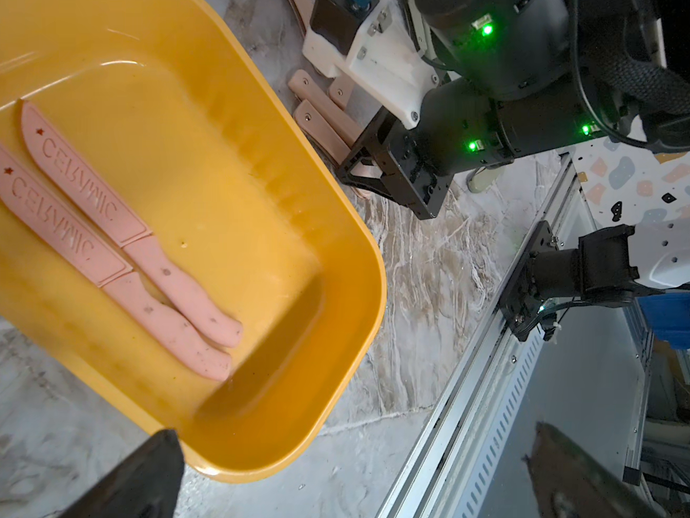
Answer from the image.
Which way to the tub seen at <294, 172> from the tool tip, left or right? left
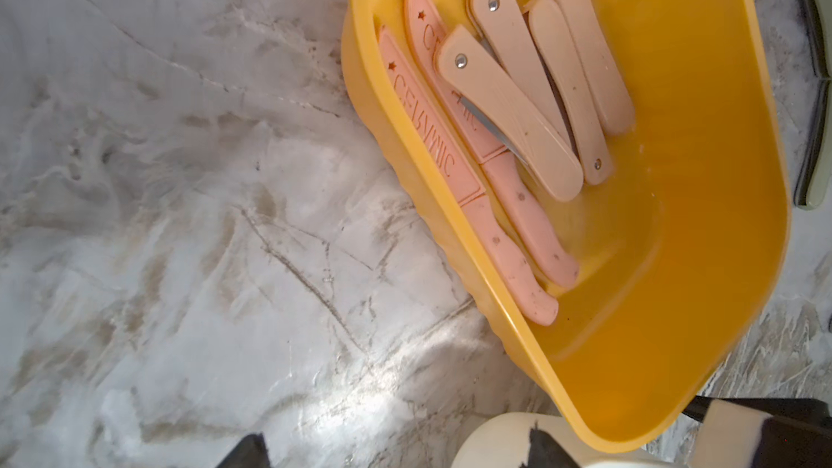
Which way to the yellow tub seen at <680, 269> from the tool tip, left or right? right
